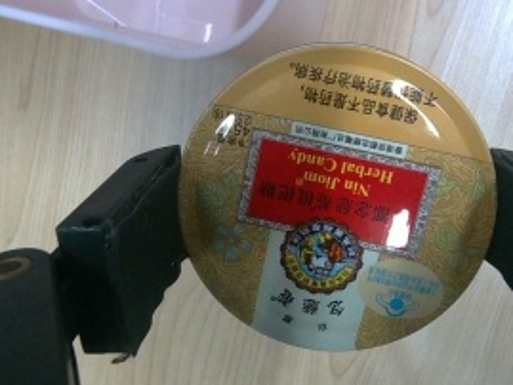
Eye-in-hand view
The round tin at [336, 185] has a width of 7 cm.
